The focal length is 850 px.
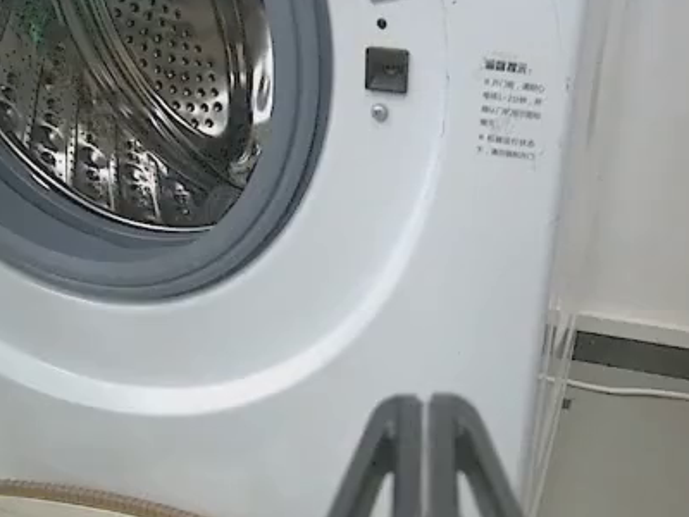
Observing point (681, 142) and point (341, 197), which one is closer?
point (341, 197)

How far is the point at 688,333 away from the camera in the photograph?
0.988m

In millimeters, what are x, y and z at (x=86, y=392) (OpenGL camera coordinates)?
(-182, -95, -607)

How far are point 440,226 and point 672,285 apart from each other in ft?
2.043

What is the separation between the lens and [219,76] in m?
0.899

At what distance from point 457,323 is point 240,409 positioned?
168mm

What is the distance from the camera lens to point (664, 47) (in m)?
0.873

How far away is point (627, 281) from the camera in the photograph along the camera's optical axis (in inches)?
39.03

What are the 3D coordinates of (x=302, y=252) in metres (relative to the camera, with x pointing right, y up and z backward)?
(-0.025, 0.003, -0.509)

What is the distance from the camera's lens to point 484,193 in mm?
432

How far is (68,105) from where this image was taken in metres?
0.765

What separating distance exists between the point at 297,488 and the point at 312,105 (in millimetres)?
256

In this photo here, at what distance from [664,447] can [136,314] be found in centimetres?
62.3

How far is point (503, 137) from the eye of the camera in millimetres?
417

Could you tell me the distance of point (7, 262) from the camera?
1.974ft

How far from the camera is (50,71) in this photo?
74.9 cm

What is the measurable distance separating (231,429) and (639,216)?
58.9 cm

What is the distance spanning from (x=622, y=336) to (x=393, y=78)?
0.684 meters

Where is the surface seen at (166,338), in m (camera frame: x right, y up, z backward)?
(-0.119, -0.054, -0.574)
